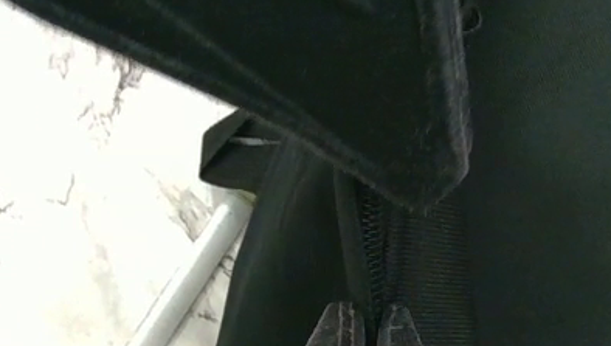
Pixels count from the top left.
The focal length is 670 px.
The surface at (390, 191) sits 11 centimeters from the camera.
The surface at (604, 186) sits 21 centimeters from the camera.
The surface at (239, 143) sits 29 centimeters from the camera.
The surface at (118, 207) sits 30 centimeters from the camera.
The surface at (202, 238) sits 29 centimeters from the camera.
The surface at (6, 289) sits 29 centimeters from the camera.
